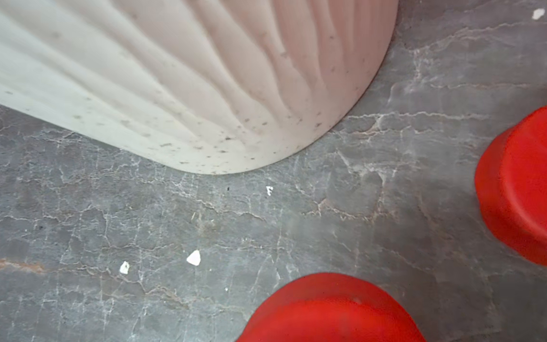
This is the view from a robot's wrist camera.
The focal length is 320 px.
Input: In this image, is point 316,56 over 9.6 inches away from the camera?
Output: No
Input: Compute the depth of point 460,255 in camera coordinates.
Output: About 14.9 centimetres
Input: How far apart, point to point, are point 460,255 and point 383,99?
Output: About 9.3 centimetres
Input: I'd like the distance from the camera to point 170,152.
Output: About 16.8 centimetres
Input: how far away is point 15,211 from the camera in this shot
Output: About 26.4 centimetres
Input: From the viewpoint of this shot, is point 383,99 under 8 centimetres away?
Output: No
